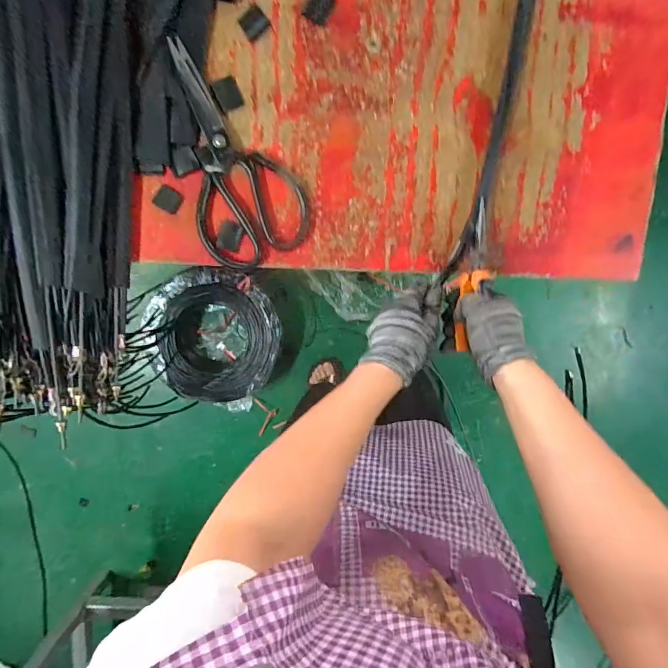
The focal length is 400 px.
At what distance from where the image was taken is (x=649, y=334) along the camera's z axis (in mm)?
1210

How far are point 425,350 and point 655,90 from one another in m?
0.361

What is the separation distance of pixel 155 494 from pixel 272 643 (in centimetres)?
130.7

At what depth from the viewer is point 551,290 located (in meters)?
1.198

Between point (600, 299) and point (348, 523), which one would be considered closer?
point (348, 523)

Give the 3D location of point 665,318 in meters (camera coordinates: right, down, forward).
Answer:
(0.986, -0.045, 1.205)

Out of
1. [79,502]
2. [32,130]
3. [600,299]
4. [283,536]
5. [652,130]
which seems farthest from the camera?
[79,502]

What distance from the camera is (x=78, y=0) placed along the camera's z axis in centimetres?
37.6

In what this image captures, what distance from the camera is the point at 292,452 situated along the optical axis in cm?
33.0

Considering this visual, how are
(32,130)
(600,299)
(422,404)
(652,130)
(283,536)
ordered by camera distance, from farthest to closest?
1. (600,299)
2. (422,404)
3. (652,130)
4. (32,130)
5. (283,536)

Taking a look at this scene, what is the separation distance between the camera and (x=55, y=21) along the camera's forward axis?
0.375 m

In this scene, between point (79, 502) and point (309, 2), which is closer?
point (309, 2)

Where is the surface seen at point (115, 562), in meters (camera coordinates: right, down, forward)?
(-0.743, 0.778, 1.378)

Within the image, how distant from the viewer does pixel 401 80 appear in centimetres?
42.2

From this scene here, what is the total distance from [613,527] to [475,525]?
275mm

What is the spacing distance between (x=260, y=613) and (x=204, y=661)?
3.5cm

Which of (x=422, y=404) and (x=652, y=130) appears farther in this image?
(x=422, y=404)

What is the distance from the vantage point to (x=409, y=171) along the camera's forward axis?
436 mm

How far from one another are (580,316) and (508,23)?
1007 mm

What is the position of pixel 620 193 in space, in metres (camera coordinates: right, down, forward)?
(0.317, -0.155, 0.448)

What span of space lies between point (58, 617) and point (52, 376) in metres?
1.430

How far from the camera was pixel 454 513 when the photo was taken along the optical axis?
0.543 meters

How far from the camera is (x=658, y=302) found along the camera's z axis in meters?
1.190
